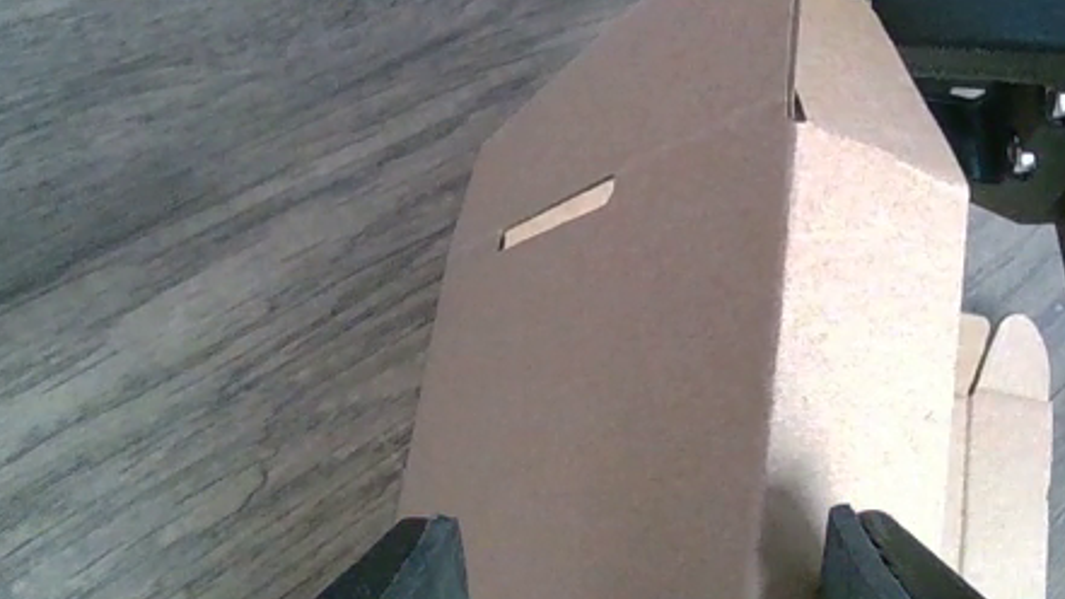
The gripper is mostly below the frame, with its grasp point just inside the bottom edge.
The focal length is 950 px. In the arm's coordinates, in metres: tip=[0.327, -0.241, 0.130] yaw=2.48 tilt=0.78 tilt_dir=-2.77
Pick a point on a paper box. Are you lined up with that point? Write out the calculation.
Paper box: pixel (701, 322)
Spot straight below the gripper: (482, 528)
Error right in the image ≈ 0.013 m
Error up in the image ≈ 0.026 m
Image right, in the arm's axes = (cos(yaw), sin(yaw)) = (cos(2.48), sin(2.48)) = (-0.789, 0.614)
Image up, in the arm's axes = (-sin(yaw), cos(yaw)) = (-0.614, -0.789)
Move = error right * image right + error up * image up = 0.013 * (-0.789, 0.614) + 0.026 * (-0.614, -0.789) = (-0.026, -0.013) m
New position = tip + move = (0.327, -0.241) + (-0.026, -0.013) = (0.301, -0.254) m
Length of the move = sqrt((-0.026)^2 + (-0.013)^2) = 0.029 m
Lined up (within 0.02 m)? 0.029 >= 0.02, so no
